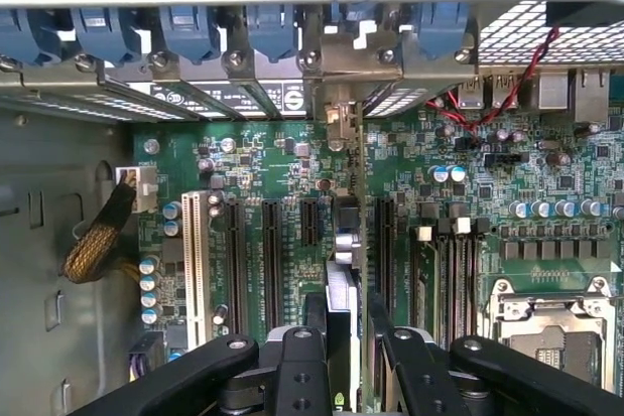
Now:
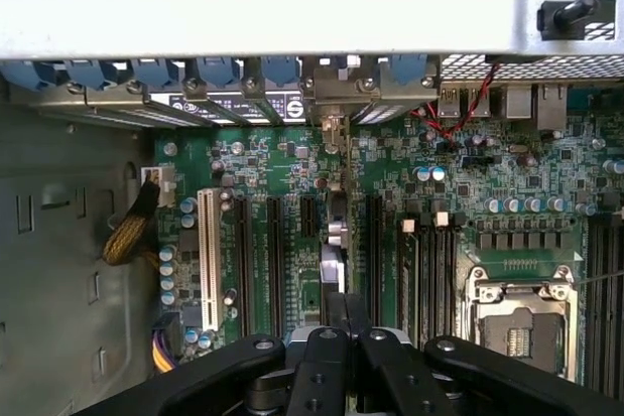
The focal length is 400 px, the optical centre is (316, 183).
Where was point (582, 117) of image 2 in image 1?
[620, 108]
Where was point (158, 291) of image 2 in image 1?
[138, 308]
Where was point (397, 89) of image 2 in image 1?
[424, 65]
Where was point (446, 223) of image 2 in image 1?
[467, 230]
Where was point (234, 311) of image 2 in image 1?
[225, 330]
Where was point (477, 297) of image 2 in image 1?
[501, 314]
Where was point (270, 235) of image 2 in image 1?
[266, 243]
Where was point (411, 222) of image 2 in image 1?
[428, 229]
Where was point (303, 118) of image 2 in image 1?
[304, 110]
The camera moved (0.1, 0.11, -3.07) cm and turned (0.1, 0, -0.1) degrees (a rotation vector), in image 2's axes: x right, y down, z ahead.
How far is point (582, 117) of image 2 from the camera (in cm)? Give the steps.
Same point in image 1: (620, 108)
Lens distortion: small
Corrected for the turn = (620, 108) rotated by (-0.1, 0, 0.1) degrees = (620, 109)
Shift in x = 620 - 582 = 38 px
Pixels from centre = 620 - 316 = 304 px
Depth = (focal length * move right - pixels from centre * move ahead) / shift = (400 * 0.1 - 304 * (-3.07)) / 38 = (40 - (-933.28)) / 38 = 973.28 / 38 = 25.6 cm
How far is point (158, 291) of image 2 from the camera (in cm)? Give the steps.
Same point in image 1: (138, 308)
Lens distortion: small
Corrected for the turn = (138, 308) rotated by (-0.1, 0, 0.1) degrees = (138, 308)
Shift in x = 138 - 158 = -20 px
Pixels from centre = 138 - 316 = -178 px
Depth = (focal length * move right - pixels from centre * move ahead) / shift = (400 * 0.1 - (-178) * (-3.07)) / (-20) = (40 - 546.46) / (-20) = -506.46 / (-20) = 25.3 cm
